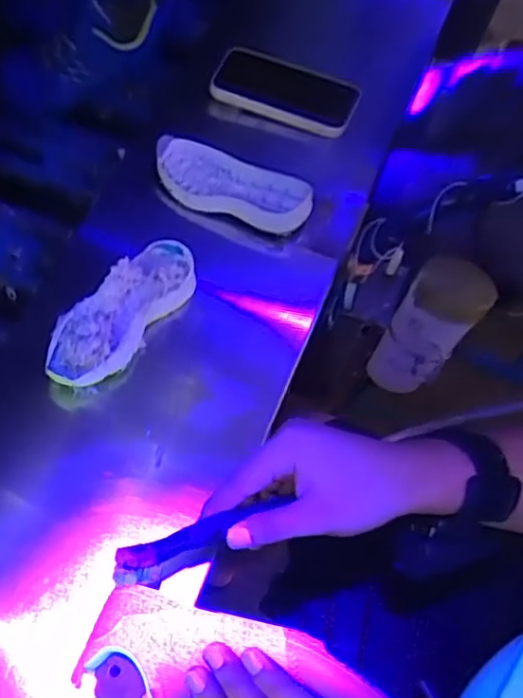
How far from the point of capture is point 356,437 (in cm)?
40.7

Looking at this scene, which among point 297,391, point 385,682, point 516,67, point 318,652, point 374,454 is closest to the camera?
point 318,652

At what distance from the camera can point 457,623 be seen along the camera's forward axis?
1.788 feet

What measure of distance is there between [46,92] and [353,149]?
471mm

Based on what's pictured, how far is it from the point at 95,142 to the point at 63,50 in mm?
100

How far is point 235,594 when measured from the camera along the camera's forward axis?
2.330ft

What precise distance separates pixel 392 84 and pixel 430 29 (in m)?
0.066

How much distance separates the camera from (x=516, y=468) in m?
0.437

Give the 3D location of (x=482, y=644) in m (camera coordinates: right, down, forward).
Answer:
(0.195, 0.271, 0.540)

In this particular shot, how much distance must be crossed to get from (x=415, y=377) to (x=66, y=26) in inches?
21.61

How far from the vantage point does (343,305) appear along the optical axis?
67.2cm

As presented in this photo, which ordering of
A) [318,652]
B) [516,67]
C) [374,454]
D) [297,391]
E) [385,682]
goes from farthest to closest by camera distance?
[516,67], [297,391], [385,682], [374,454], [318,652]

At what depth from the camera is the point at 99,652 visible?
32.9cm

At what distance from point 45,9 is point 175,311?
46.3 centimetres

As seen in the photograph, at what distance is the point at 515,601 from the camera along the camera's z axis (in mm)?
533

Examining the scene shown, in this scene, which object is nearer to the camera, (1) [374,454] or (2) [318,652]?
(2) [318,652]

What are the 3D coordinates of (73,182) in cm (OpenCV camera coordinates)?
(-22.1, -17.5, 71.8)

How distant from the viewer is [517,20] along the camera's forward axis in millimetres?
1298

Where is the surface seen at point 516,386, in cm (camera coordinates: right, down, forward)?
(39.5, 9.0, 110.3)

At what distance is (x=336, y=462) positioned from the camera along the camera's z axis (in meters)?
0.397

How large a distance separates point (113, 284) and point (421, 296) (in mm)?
313

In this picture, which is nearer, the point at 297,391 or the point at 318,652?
the point at 318,652

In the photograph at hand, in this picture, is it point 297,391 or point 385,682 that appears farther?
point 297,391
